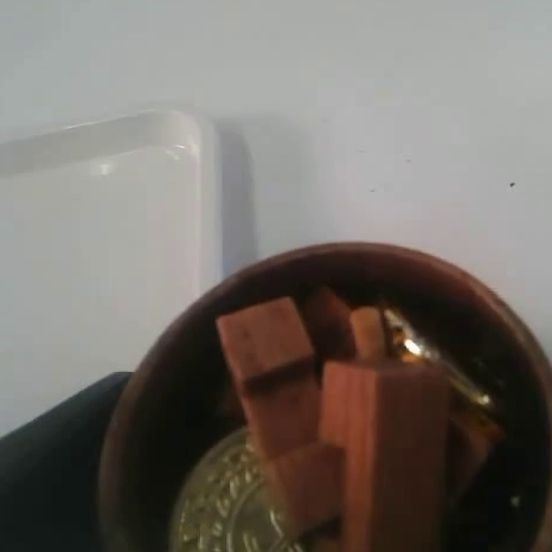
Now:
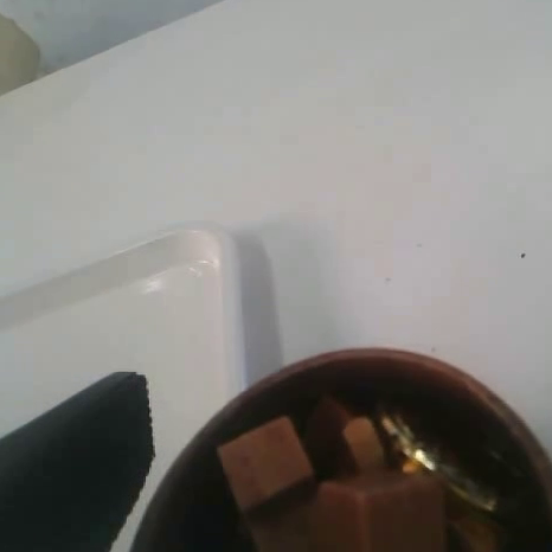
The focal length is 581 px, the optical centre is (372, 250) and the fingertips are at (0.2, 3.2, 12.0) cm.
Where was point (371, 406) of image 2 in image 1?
[370, 300]
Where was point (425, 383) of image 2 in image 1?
[429, 283]
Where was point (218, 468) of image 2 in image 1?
[213, 340]
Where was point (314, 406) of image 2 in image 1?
[309, 295]
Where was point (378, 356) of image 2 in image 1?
[385, 252]
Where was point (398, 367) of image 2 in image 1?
[404, 265]
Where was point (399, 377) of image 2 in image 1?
[403, 274]
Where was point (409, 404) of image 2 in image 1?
[408, 302]
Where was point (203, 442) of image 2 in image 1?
[197, 314]
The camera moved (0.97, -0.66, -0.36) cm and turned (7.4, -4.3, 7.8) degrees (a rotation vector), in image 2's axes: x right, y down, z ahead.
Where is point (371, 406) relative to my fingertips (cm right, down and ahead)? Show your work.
Same point in image 1: (370, 300)
Lens distortion: small
With the camera's turn undone = (370, 300) rotated by (-7.4, 4.3, -7.8) degrees = (426, 374)
Shift in x = 426 - 371 = 55 px
Pixels from centre = 426 - 372 = 54 px
Depth = (focal length * move right - pixels from centre * move ahead) / shift = (581 * 0.97 - 54 * (-0.36)) / 55 = (563.57 - (-19.44)) / 55 = 583.01 / 55 = 10.6 cm
Right of the camera = (x - centre x) * depth / focal length = (371 - 372) * 10.6 / 581 = 0.0 cm
Down from the camera = (y - centre y) * depth / focal length = (406 - 250) * 10.6 / 581 = 2.8 cm
From the fingertips = (right, down, depth) - fingertips = (0.0, 2.8, 10.6) - (0.2, 3.2, 12.0) = (-0.2, -0.4, -1.4) cm
Would the fingertips close on that exact spot? yes
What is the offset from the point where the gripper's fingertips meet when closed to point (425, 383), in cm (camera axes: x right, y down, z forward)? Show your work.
Same point in image 1: (429, 283)
Lens distortion: small
With the camera's turn undone = (429, 283) rotated by (-7.4, 4.3, -7.8) degrees = (484, 348)
Shift in x = 484 - 425 = 59 px
Pixels from centre = 484 - 372 = 112 px
Depth = (focal length * move right - pixels from centre * move ahead) / shift = (581 * 0.97 - 112 * (-0.36)) / 59 = (563.57 - (-40.32)) / 59 = 603.89 / 59 = 10.2 cm
Right of the camera = (x - centre x) * depth / focal length = (425 - 372) * 10.2 / 581 = 0.9 cm
Down from the camera = (y - centre y) * depth / focal length = (383 - 250) * 10.2 / 581 = 2.3 cm
From the fingertips = (right, down, depth) - fingertips = (0.9, 2.3, 10.2) - (0.2, 3.2, 12.0) = (0.7, -0.9, -1.8) cm
Would the fingertips close on that exact spot? maybe
